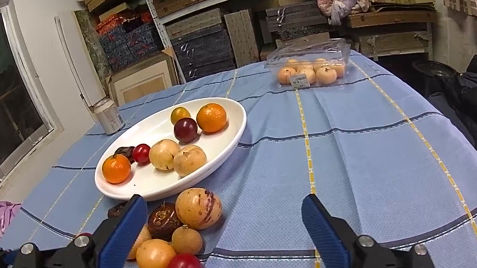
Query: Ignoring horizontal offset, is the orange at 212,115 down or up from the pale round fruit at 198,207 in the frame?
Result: up
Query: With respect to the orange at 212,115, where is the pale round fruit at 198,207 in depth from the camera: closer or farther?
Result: closer
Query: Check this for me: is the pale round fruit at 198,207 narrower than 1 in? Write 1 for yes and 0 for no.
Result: 0
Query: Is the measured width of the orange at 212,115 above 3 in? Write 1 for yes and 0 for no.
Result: 0
